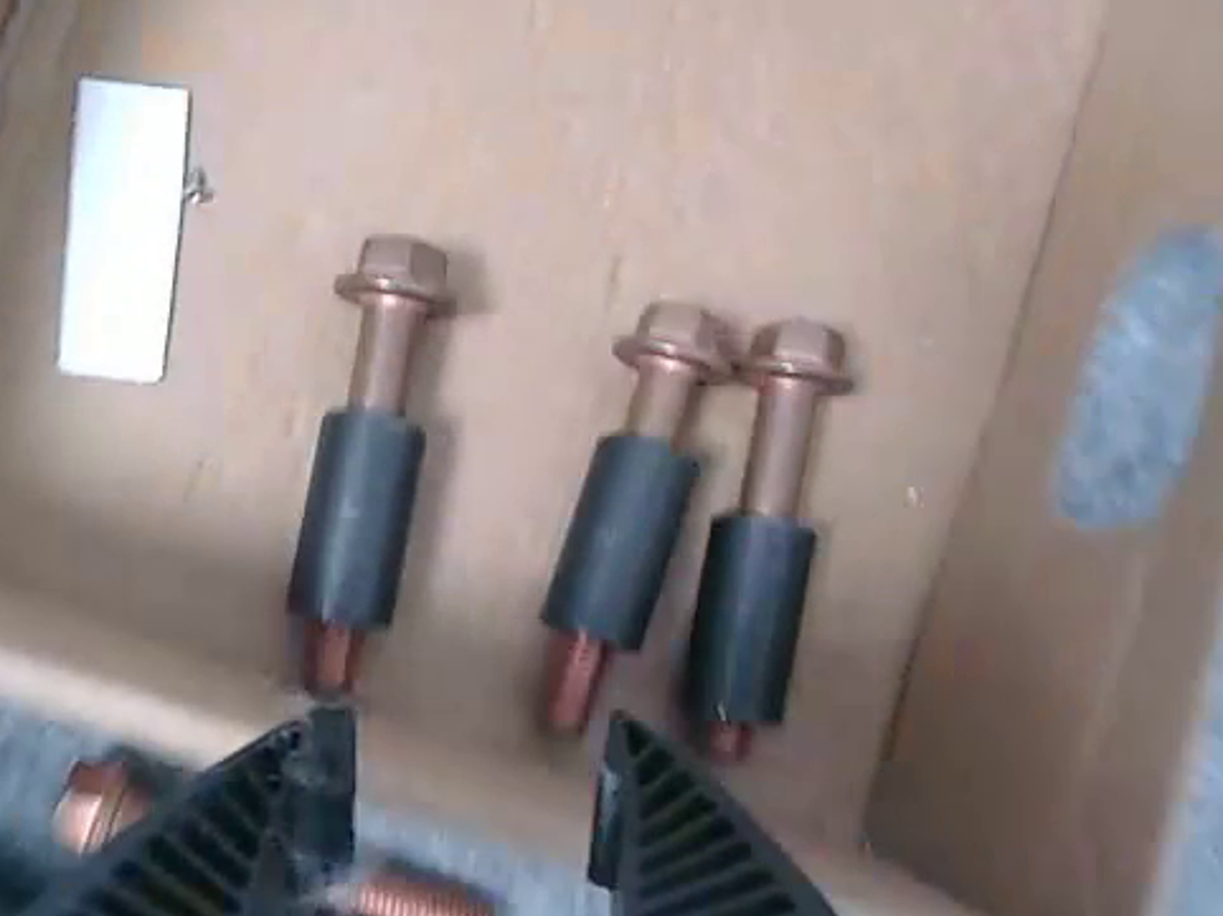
Q1. Planning a pinch grasp on the white label: how wide is it? Use a full sentence.
A1. The real-world width of the white label is close to 18 mm.

Q2. How far from the camera would you say the white label is? Use a full sentence.
A2. The estimated depth of the white label from the camera is 196 mm.

